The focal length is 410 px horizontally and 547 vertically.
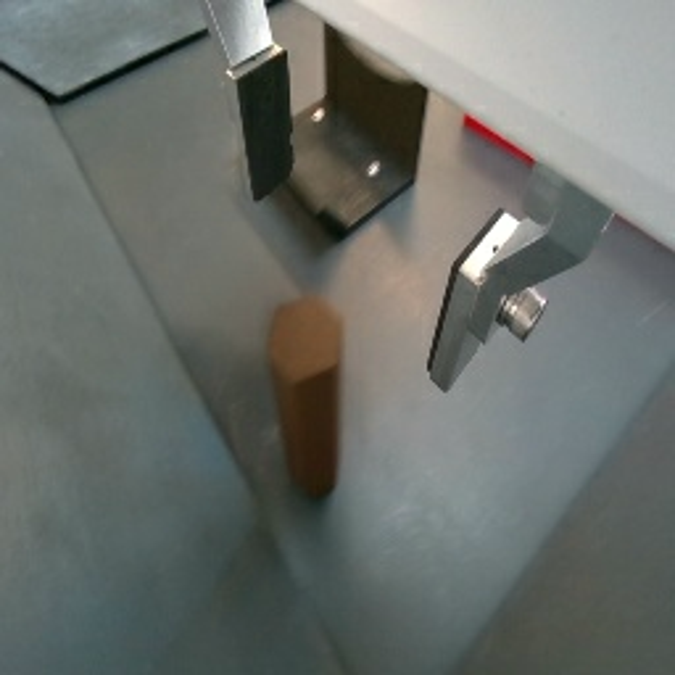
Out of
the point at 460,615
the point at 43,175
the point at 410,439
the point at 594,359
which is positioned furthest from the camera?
the point at 43,175

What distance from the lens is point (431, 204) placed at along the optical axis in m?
0.342

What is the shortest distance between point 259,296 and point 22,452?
165 millimetres

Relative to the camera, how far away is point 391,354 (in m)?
0.279

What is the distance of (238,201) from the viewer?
348 millimetres

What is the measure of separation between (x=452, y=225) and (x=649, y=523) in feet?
0.653

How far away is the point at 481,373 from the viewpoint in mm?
272

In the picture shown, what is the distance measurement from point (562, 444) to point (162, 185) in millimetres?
343

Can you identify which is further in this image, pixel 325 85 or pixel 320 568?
pixel 325 85

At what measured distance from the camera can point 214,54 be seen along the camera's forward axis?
1.483 ft

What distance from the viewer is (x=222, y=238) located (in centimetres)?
32.9

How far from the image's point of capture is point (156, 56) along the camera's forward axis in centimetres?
45.3

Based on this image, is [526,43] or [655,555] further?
[655,555]

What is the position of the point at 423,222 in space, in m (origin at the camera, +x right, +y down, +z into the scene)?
(0.076, -0.070, 0.333)

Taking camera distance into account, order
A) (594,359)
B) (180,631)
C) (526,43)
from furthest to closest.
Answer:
(594,359)
(180,631)
(526,43)

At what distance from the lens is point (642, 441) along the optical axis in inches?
9.13

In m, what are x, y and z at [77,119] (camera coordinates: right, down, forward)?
(-0.250, -0.162, 0.404)

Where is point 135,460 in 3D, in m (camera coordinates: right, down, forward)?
(-0.094, 0.044, 0.197)

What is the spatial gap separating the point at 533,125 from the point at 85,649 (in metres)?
0.172

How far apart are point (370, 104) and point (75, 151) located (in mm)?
276

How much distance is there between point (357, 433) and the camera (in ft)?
0.836

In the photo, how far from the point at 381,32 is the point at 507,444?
21.8 centimetres

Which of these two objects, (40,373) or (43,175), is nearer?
(40,373)
